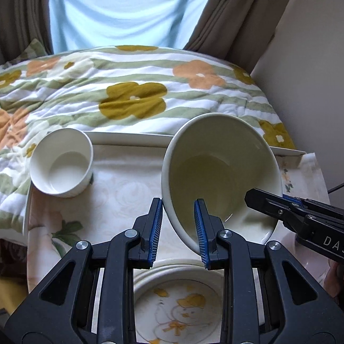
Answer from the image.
(1) Report the depth value at the small white bowl at [62, 164].
Solution: Estimated at 24.0 cm.
(2) I'm trying to figure out if the flowered quilt at [131, 87] or the large cream bowl at [221, 169] is closer to the camera. Which?
Solution: The large cream bowl is nearer the lens.
(3) Along the viewing direction, how far away is the surface at [153, 39]?
Solution: Looks like 94.8 cm.
(4) Depth of the pale floral cloth at [115, 201] from the viewer?
Solution: Somewhere near 24.2 cm.
(5) how far away is the surface at [85, 226] from the camera in this shot
Solution: Roughly 21.2 cm from the viewpoint.
(6) Quick one: depth of the surface at [228, 108]?
Solution: Somewhere near 70.4 cm.
(7) Can you see whether the surface at [218, 116] or the surface at [279, 226] is farther from the camera?
Solution: Farther: the surface at [279, 226]
